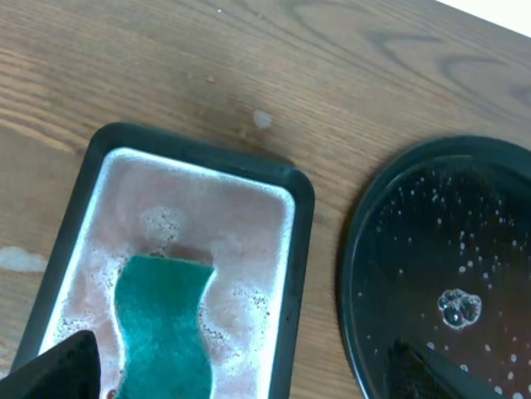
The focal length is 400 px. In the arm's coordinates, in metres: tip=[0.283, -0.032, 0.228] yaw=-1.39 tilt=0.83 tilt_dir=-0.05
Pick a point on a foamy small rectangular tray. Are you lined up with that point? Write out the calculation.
Foamy small rectangular tray: pixel (205, 148)
Where the gripper would land if lowered straight down: (171, 354)
Error right in the image: about 0.017 m
Error up in the image: about 0.167 m
Image right, in the arm's axes = (cos(yaw), sin(yaw)) = (cos(-1.39), sin(-1.39)) = (0.180, -0.984)
Image up, in the arm's axes = (-sin(yaw), cos(yaw)) = (0.984, 0.180)
Move = error right * image right + error up * image up = 0.017 * (0.180, -0.984) + 0.167 * (0.984, 0.180) = (0.167, 0.013) m
Goal = tip + move = (0.283, -0.032) + (0.167, 0.013) = (0.450, -0.019) m
Distance to move = sqrt(0.167^2 + 0.013^2) = 0.168 m
Lined up (within 0.02 m)? 0.168 >= 0.02, so no
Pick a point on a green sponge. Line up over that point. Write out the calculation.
Green sponge: pixel (165, 341)
Where the gripper would land if lowered straight down: (171, 354)
Error right in the image: about -0.004 m
Error up in the image: about 0.009 m
Image right, in the arm's axes = (cos(yaw), sin(yaw)) = (cos(-1.39), sin(-1.39)) = (0.180, -0.984)
Image up, in the arm's axes = (-sin(yaw), cos(yaw)) = (0.984, 0.180)
Move = error right * image right + error up * image up = -0.004 * (0.180, -0.984) + 0.009 * (0.984, 0.180) = (0.008, 0.006) m
Goal = tip + move = (0.283, -0.032) + (0.008, 0.006) = (0.291, -0.026) m
Distance to move = sqrt(0.008^2 + 0.006^2) = 0.010 m
Lined up already (within 0.02 m)? 0.010 < 0.02, so yes
